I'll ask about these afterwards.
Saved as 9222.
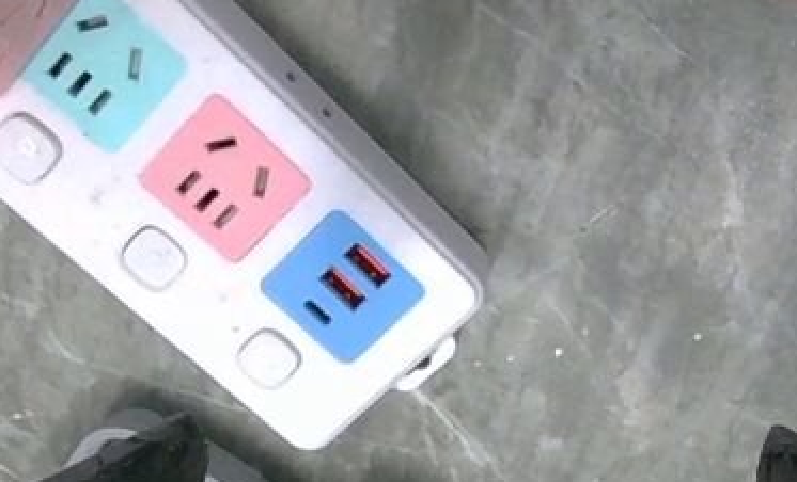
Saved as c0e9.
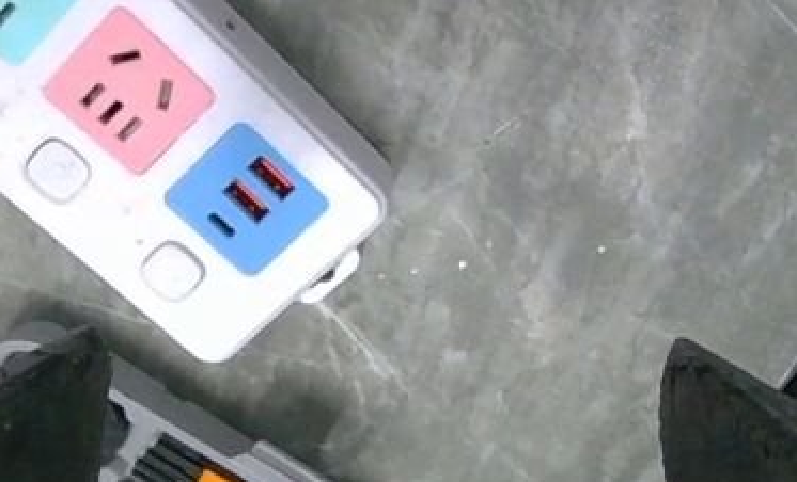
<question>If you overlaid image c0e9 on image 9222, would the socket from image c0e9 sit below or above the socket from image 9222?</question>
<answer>above</answer>
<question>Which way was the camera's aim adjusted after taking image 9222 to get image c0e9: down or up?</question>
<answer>down</answer>
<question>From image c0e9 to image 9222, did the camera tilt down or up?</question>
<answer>up</answer>
